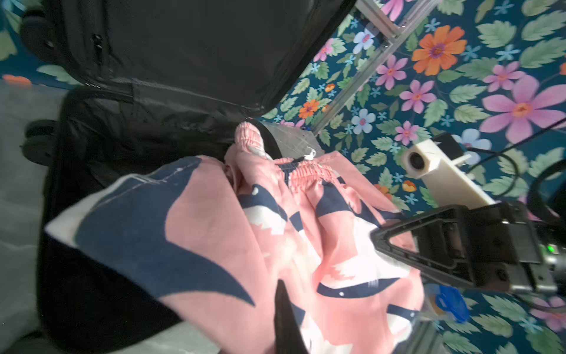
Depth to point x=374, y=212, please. 0.198 m
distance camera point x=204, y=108 0.401 m
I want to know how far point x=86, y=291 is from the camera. 0.219 m
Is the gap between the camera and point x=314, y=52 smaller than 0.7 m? yes
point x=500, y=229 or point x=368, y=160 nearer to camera point x=500, y=229
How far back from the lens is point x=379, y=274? 0.180 m
